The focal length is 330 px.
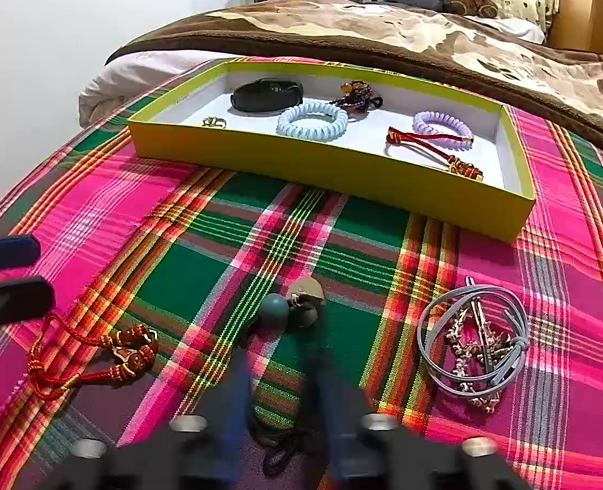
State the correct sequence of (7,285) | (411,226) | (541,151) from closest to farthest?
(7,285) → (411,226) → (541,151)

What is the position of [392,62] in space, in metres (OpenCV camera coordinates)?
(0.151, -0.302, 0.473)

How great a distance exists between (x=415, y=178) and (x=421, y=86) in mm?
152

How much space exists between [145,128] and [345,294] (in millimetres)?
185

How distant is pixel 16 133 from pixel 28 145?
3.34 inches

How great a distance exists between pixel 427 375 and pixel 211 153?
18.1 cm

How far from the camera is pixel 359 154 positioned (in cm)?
17.0

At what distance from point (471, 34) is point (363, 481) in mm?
1554

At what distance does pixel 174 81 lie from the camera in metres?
0.364

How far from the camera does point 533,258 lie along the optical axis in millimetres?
161

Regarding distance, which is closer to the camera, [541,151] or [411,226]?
[411,226]

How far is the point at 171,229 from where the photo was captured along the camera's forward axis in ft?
0.584

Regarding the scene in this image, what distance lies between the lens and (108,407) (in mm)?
109

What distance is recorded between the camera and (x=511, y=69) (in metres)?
0.726

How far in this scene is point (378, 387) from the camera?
0.117 meters

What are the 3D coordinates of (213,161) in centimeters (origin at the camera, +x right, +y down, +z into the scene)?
(-5.9, -5.8, 21.5)

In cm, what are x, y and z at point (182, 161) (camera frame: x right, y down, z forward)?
(-8.6, -6.3, 22.8)

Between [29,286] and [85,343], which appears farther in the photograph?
[85,343]

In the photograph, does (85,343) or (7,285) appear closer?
(7,285)

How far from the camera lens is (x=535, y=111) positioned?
1.280 ft

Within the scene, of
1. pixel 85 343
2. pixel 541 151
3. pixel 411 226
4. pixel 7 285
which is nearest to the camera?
pixel 7 285

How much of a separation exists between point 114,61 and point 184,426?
2.842 feet

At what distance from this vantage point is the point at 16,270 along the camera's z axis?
0.159 meters
